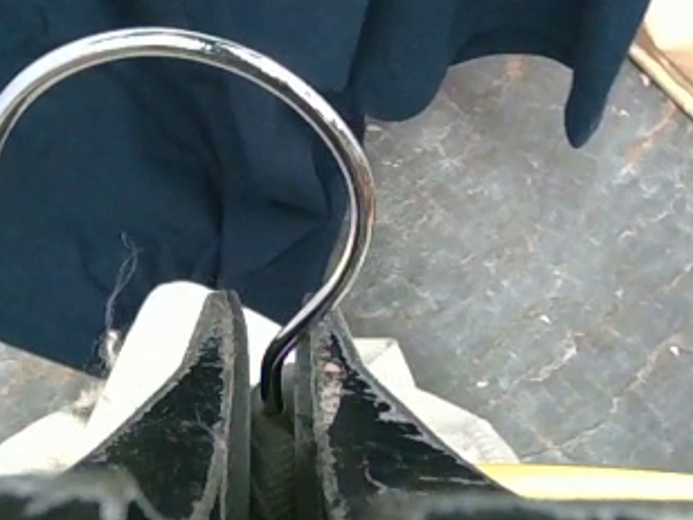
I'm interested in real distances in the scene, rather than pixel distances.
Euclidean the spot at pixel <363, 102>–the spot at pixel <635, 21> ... 12.7cm
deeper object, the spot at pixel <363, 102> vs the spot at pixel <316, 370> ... The spot at pixel <363, 102>
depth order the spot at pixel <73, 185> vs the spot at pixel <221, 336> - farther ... The spot at pixel <73, 185>
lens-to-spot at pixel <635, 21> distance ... 31.3cm
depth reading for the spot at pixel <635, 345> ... 53.4cm
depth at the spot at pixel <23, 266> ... 47.5cm
